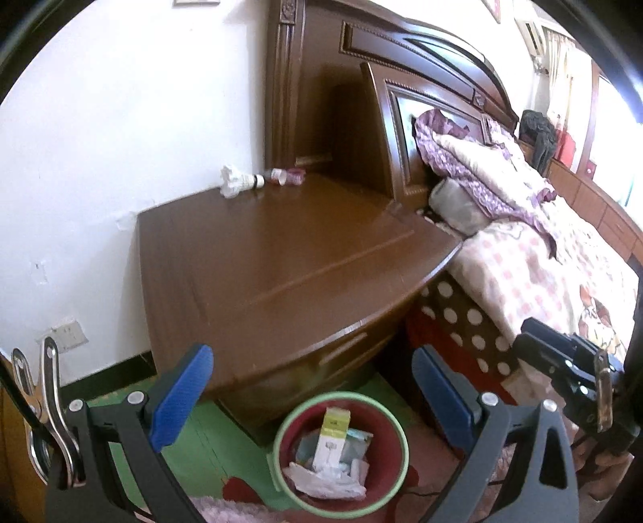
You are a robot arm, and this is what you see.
What distance separates the crumpled tissue seen at (231, 181) from the camera? I need it in inches.
15.7
Pick the nearer of pixel (455, 207) and pixel (217, 126).
pixel (217, 126)
closer to camera: pixel (203, 128) or pixel (369, 192)?
pixel (203, 128)
